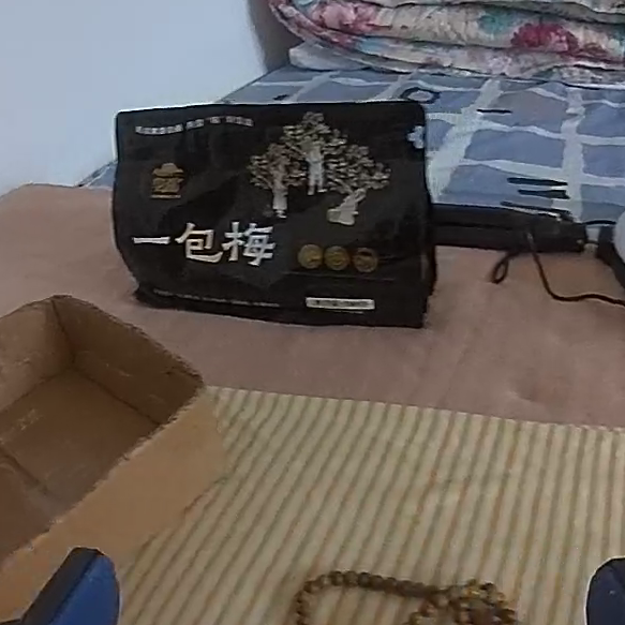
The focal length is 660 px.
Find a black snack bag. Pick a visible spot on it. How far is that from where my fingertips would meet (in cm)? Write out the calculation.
Where the fingertips would meet: pixel (351, 557), depth ≈ 12.9 cm
Black snack bag: pixel (272, 211), depth ≈ 44.4 cm
Forward = object depth - fingertip depth = 44.4 - 12.9 = 31.5 cm
Right of the fingertips ≈ -5.2 cm
Down from the fingertips ≈ -14.9 cm
Total distance = √(forward² + right² + down²) = √(31.5² + (-5.2)² + (-14.9)²) = 35.2 cm
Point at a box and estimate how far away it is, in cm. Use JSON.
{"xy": [58, 430], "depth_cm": 37.8}
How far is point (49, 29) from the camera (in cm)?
67.7
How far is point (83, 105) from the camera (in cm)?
77.0
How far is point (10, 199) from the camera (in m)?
0.667
